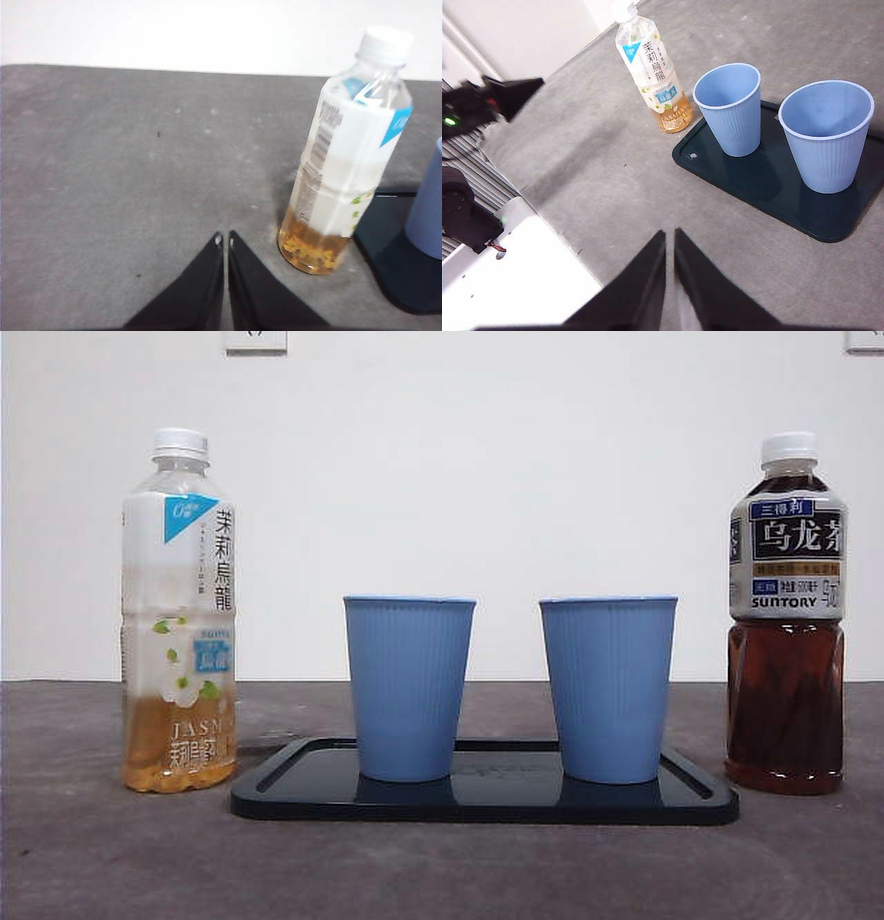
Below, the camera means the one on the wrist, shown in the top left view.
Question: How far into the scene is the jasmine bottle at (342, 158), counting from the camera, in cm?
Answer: 22.1 cm

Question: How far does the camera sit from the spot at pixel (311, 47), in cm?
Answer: 71.5 cm

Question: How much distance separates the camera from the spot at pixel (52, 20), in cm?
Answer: 61.5 cm

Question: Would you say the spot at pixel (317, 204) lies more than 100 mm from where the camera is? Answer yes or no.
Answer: yes

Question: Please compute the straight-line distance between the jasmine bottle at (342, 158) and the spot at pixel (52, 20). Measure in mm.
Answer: 640 mm

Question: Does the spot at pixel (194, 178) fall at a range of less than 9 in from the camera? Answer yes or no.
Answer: no

